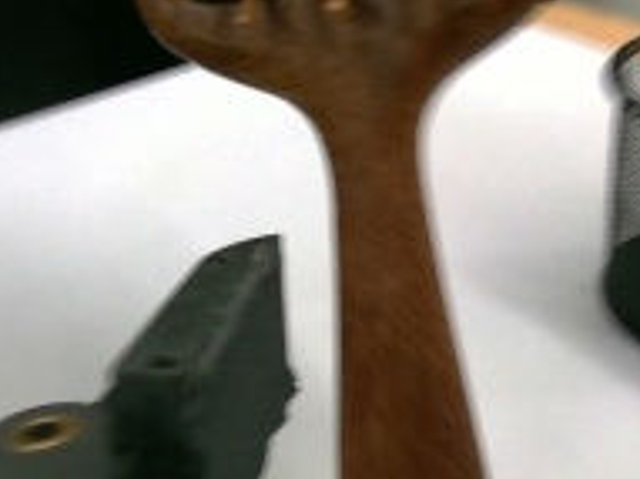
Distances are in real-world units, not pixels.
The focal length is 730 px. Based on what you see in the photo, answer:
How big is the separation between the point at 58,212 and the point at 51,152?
0.241 feet

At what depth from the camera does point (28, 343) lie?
1.049ft

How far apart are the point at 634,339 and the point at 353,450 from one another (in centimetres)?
17.3

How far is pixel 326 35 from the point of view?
12.7cm

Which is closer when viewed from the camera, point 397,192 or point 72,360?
point 397,192

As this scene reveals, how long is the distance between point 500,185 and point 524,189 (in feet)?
0.041

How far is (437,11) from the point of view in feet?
0.396

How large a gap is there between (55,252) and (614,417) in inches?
10.61

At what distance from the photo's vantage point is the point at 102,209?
400 mm

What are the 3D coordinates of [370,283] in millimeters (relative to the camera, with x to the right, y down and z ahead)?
(10, 8, 133)

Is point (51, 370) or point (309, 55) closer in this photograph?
point (309, 55)

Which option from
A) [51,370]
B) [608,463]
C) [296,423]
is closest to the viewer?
[608,463]

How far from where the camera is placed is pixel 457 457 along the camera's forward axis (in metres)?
0.132

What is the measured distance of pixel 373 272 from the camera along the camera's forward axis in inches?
5.24

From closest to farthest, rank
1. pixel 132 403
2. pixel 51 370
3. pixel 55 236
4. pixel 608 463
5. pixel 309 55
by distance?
pixel 132 403 < pixel 309 55 < pixel 608 463 < pixel 51 370 < pixel 55 236

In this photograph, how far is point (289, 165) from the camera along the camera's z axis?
411 millimetres

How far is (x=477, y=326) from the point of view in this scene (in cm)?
28.6

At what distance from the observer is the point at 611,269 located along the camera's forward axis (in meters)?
0.268

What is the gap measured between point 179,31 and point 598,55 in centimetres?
41.2

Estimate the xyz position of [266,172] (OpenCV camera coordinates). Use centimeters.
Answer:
(-2.8, -3.7, 40.8)

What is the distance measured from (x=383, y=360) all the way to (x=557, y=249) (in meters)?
0.208

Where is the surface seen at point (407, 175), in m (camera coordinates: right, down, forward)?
(0.017, -0.012, 0.134)

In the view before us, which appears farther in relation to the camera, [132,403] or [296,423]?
[296,423]
